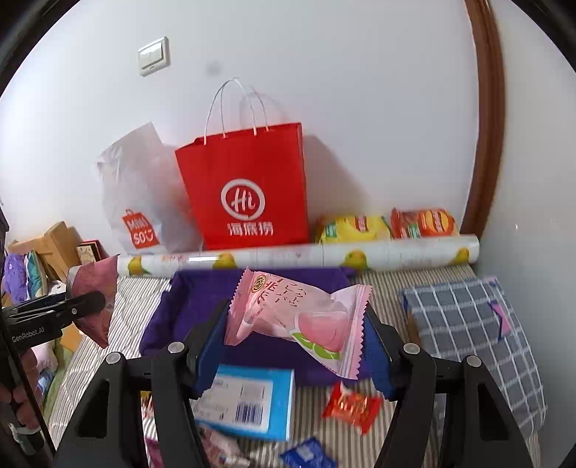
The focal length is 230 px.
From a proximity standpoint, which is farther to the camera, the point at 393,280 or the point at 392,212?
the point at 392,212

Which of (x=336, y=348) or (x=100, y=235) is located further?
(x=100, y=235)

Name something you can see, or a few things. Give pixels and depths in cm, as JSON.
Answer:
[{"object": "roll", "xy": [297, 257], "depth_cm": 41.5}, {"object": "folded cloth", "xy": [471, 326], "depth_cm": 25.2}, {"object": "towel", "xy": [201, 307], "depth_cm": 39.5}, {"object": "box", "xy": [249, 403], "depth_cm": 19.4}]

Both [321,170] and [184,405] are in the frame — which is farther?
[321,170]

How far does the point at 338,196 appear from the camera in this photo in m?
0.532

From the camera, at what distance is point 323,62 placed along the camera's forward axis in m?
0.372

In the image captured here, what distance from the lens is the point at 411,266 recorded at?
0.405 metres

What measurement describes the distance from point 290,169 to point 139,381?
14.45 inches

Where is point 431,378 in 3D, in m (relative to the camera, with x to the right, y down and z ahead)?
(0.045, 0.045, 0.050)

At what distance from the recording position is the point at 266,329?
99 millimetres

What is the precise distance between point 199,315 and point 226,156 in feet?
0.953

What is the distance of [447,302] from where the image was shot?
0.301 metres

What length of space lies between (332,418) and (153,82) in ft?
2.425

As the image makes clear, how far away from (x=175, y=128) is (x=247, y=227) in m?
0.307

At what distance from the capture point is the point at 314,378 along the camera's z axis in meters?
0.239

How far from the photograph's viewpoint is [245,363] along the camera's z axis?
0.959 ft

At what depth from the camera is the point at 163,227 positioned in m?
0.434

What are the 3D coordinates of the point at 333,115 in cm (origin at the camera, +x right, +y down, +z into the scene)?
(9.5, -25.6, 43.4)
